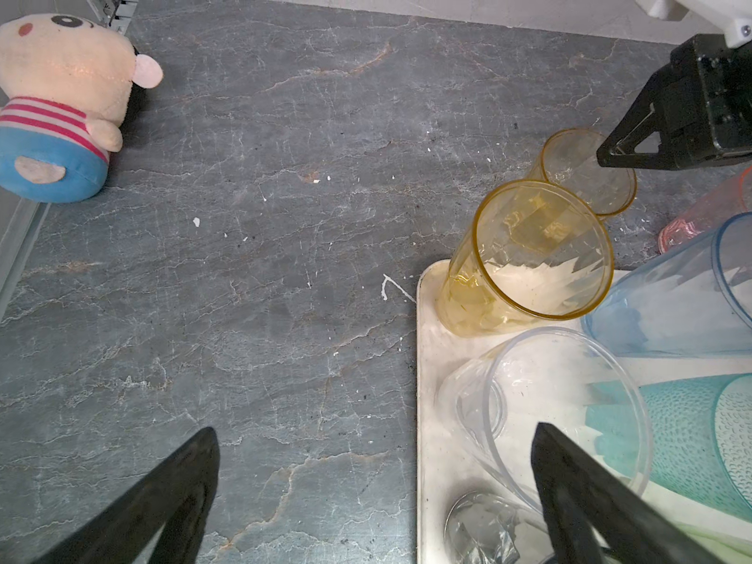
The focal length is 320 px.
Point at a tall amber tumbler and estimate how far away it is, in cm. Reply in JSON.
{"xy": [560, 236], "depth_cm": 20.9}
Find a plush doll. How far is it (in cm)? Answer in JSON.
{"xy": [65, 67], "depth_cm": 28.2}
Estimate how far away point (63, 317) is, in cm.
28.9
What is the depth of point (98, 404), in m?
0.268
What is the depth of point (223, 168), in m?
0.351
